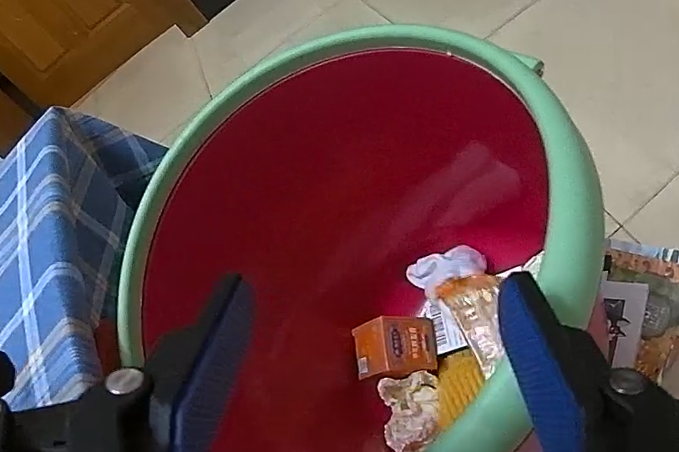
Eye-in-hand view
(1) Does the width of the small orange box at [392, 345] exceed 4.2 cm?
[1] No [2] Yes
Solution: 2
